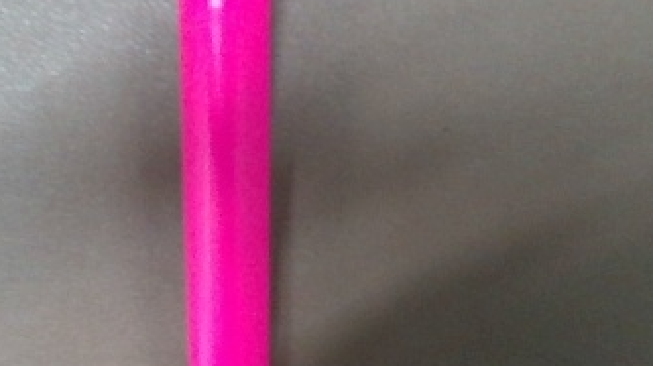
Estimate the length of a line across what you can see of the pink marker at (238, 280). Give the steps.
Physical size ≈ 1.5 cm
Endpoints: (185, 280), (270, 280)
Size in the image = 270 − 185 = 85 px
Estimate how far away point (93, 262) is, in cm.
14.5
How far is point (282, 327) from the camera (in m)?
0.151
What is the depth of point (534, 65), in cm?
14.2
